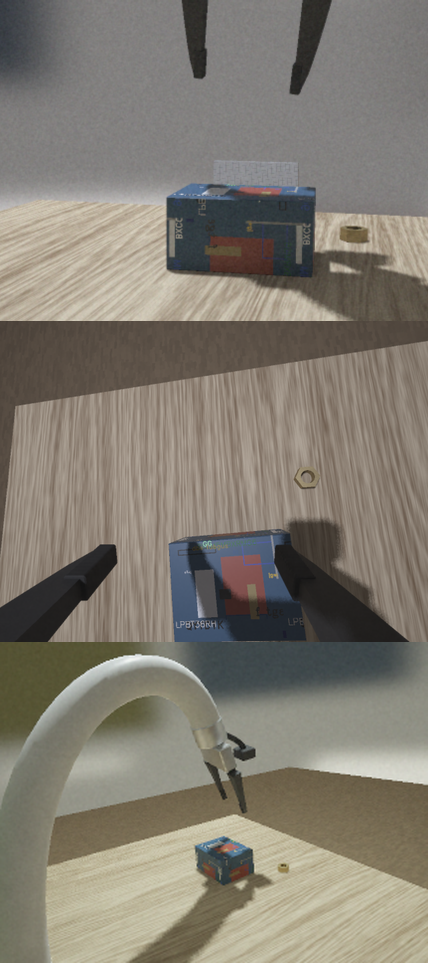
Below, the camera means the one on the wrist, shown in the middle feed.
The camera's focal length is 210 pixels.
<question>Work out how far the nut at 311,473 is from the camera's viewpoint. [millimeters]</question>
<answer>267mm from the camera.</answer>
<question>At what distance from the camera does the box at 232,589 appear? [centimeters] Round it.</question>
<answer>Roughly 21cm.</answer>
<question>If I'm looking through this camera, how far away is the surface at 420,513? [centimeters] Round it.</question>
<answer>Somewhere near 25cm.</answer>
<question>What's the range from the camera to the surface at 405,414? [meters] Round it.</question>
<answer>Approximately 0.27m.</answer>
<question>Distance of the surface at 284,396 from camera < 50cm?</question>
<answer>yes</answer>
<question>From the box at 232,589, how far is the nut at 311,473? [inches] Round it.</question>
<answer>Around 7in.</answer>
